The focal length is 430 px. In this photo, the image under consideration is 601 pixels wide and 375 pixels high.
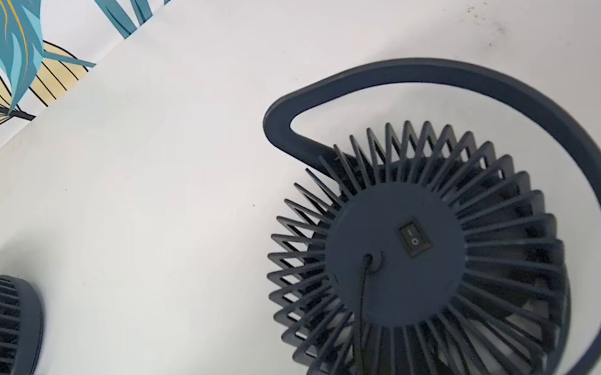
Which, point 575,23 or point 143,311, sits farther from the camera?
point 143,311

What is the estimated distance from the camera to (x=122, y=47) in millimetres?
498

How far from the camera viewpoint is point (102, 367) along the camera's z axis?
316 mm

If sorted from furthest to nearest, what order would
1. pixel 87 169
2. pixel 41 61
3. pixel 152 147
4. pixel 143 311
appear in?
pixel 41 61 > pixel 87 169 > pixel 152 147 > pixel 143 311

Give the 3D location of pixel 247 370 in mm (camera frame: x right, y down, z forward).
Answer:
(-34, 104, 269)

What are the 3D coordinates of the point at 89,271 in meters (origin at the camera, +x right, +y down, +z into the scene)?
(-0.186, 0.068, 0.363)

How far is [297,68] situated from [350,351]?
0.230m

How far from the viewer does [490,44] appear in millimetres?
288

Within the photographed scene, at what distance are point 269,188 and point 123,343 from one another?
153mm

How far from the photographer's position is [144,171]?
1.267 feet

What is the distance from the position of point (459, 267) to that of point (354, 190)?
0.060 meters

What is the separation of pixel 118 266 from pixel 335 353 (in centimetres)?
22.7

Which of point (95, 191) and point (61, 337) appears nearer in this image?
point (61, 337)

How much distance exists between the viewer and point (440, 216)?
0.191 m

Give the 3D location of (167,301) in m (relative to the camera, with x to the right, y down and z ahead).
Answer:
(-0.100, 0.078, 0.315)

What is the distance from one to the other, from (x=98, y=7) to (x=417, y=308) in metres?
0.498

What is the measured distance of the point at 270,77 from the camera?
365mm

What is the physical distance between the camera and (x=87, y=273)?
36.3 cm

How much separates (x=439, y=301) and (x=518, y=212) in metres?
0.047

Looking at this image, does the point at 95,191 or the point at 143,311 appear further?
the point at 95,191

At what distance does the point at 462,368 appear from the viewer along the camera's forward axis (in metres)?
0.175

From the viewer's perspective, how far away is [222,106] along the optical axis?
0.376 meters

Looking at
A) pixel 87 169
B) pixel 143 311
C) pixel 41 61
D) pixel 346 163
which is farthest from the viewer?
pixel 41 61
